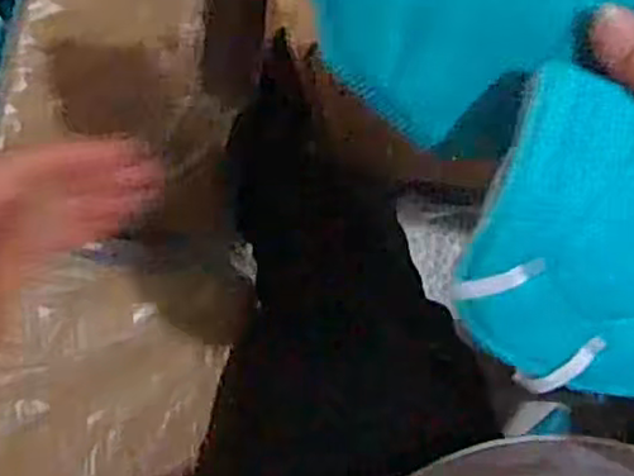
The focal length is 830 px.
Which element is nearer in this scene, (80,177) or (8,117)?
(80,177)

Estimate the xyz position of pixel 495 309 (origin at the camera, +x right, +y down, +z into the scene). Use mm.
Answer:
(63, 25, 287)

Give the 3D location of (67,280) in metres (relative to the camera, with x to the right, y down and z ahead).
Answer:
(-0.156, 0.027, 0.549)

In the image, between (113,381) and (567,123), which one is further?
(113,381)

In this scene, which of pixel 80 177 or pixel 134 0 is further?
pixel 134 0

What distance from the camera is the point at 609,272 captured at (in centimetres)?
28.7

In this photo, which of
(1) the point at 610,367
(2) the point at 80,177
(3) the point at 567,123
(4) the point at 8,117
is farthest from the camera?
(4) the point at 8,117

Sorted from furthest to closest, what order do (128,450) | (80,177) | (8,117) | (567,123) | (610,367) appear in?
1. (128,450)
2. (8,117)
3. (80,177)
4. (610,367)
5. (567,123)

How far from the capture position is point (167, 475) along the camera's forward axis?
59.6 cm

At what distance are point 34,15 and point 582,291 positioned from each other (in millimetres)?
389

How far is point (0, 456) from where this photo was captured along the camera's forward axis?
527 millimetres

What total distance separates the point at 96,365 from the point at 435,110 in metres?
0.353

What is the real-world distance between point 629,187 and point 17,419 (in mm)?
406

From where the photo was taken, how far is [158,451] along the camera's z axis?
0.592m

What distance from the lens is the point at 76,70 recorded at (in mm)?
544

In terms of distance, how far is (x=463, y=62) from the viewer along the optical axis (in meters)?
0.280

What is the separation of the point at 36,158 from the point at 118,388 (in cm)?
25.5

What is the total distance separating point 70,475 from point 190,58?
11.57 inches

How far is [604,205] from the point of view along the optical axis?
0.902ft

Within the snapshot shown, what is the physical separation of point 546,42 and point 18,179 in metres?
0.215

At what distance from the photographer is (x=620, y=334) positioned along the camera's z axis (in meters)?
0.298

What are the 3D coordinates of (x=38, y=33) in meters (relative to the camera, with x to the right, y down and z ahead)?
(-0.165, -0.123, 0.529)

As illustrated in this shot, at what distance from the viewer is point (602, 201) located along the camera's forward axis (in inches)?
10.78
